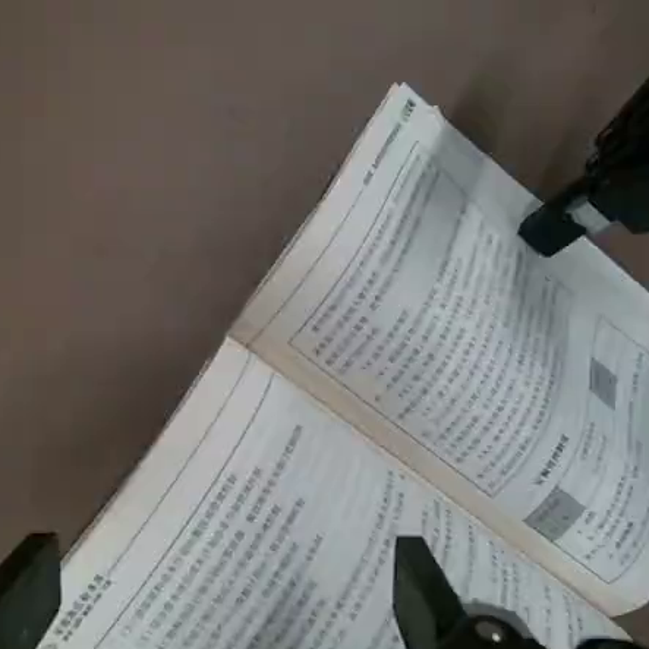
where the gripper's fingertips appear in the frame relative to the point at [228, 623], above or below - above
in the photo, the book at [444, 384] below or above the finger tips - above
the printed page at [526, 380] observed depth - 10.1 inches
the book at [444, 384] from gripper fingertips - 5.2 inches
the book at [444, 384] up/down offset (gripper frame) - up: 1.1 inches
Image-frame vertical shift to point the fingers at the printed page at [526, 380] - up
